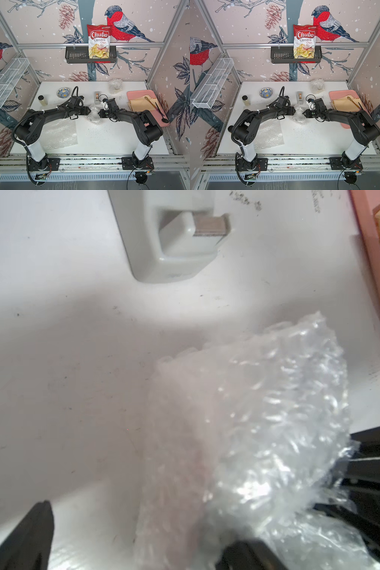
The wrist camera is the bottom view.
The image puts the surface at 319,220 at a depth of 296 millimeters.
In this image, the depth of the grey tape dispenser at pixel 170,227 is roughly 126 millimeters.
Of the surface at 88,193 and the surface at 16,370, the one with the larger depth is the surface at 88,193.
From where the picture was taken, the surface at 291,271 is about 255 millimeters away.
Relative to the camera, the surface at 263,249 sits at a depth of 232 millimeters.
